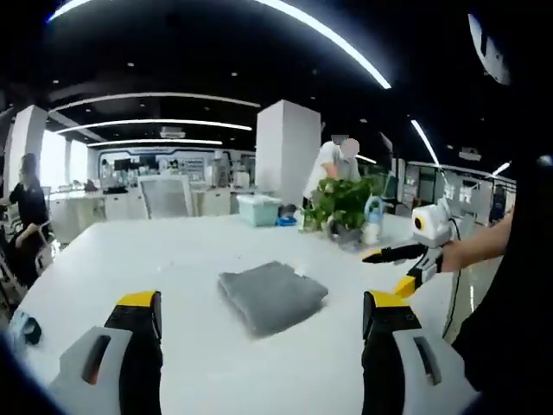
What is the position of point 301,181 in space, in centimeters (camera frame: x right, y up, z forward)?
(64.1, 59.2, 363.2)

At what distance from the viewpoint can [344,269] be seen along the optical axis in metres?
0.507

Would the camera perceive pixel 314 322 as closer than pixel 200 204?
Yes

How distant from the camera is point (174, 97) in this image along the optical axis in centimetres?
307.7

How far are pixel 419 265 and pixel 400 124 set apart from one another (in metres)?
4.551

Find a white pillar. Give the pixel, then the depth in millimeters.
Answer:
[288,151], 3398 millimeters

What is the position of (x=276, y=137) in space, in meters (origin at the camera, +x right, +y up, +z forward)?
(0.150, 1.449, 3.417)

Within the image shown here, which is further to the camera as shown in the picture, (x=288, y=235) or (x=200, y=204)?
(x=200, y=204)

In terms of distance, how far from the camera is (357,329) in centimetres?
25.9

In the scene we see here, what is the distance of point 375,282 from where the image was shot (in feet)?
1.376

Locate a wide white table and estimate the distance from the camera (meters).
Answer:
[130, 251], 0.492 meters

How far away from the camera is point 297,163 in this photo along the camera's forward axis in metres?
3.535

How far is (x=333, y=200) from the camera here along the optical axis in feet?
2.542

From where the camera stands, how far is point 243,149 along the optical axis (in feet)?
19.870

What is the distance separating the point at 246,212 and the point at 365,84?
10.082ft

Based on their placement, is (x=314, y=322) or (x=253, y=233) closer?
(x=314, y=322)

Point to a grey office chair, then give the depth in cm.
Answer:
(166, 195), 110.2 cm

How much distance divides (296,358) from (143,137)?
659.3cm

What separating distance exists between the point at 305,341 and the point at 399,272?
420mm

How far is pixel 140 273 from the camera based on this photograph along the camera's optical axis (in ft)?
1.254
